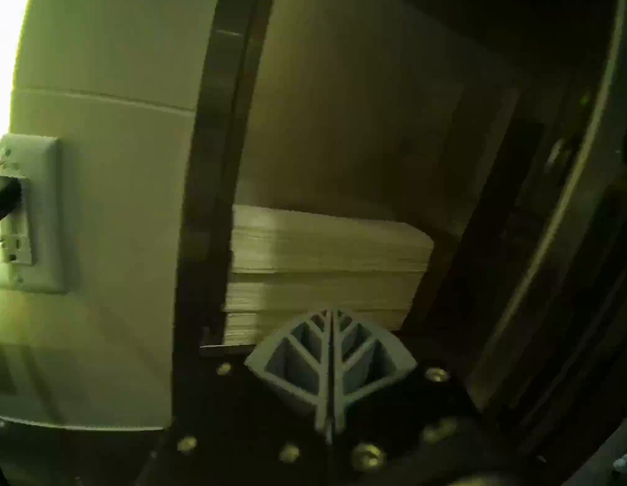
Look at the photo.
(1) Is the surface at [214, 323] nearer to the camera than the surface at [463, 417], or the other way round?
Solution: surface at [463, 417]
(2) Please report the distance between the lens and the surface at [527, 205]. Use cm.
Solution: 38.2
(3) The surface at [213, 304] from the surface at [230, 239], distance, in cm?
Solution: 6.2
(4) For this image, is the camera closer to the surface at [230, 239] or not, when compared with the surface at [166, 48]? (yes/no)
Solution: no
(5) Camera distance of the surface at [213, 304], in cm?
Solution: 27.2
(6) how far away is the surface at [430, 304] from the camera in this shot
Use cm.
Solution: 40.9
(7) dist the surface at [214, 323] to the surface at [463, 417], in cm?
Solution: 25.7
